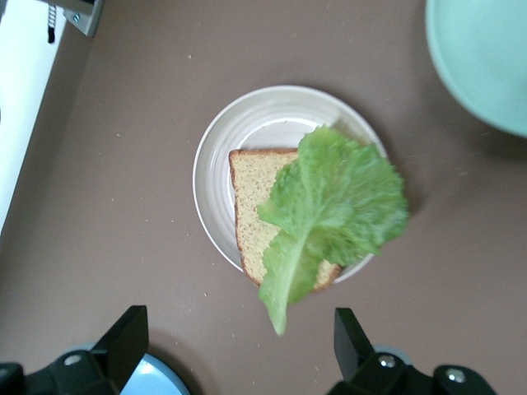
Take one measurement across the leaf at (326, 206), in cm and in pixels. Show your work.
Real size ≈ 14.0 cm
Edge pixels: (262, 261), (385, 157)
Size in pixels = √((385 - 262)² + (261 - 157)²) = 161 px
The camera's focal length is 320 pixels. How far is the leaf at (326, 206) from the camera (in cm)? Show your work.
Distance = focal length · real size / size in pixels = 320 · 14.0 / 161 = 27.8 cm
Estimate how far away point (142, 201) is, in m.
0.408
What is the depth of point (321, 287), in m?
0.305
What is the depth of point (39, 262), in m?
0.523
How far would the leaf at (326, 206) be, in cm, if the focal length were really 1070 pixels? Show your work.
Distance = focal length · real size / size in pixels = 1070 · 14.0 / 161 = 93.0 cm
